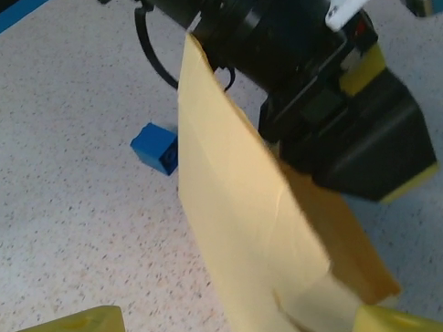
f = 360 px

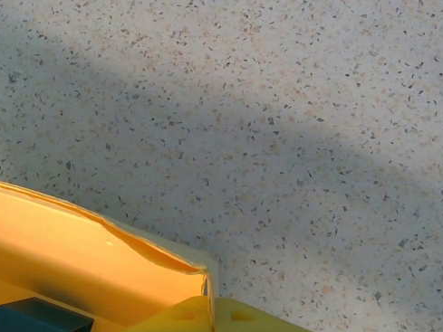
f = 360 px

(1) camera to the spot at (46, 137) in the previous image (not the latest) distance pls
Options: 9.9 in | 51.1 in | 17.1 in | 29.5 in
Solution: 17.1 in
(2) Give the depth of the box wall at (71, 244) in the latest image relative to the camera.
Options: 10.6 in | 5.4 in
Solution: 5.4 in
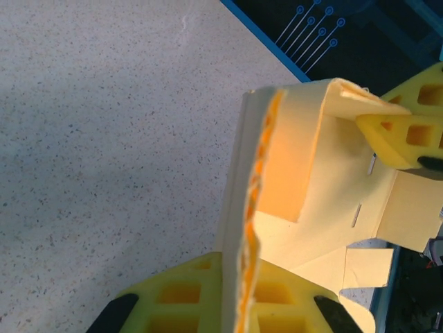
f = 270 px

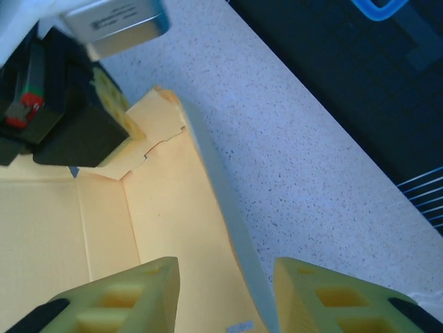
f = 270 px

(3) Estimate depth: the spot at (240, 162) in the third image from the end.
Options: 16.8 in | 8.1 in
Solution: 8.1 in
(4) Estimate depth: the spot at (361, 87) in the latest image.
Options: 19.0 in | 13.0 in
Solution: 19.0 in
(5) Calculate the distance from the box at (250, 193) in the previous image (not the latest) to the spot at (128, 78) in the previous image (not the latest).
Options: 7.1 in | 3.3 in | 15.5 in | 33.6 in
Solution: 15.5 in
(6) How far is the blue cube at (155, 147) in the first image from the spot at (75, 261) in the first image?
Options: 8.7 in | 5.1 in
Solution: 5.1 in
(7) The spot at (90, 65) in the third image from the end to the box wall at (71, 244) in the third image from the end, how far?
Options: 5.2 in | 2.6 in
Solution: 5.2 in
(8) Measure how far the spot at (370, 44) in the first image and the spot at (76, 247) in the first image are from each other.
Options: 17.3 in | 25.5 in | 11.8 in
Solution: 11.8 in
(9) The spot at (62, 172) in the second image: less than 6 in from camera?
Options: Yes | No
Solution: No
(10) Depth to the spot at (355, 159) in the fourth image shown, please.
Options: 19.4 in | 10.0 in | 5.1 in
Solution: 19.4 in
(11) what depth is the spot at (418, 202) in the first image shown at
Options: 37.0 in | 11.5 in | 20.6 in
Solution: 11.5 in
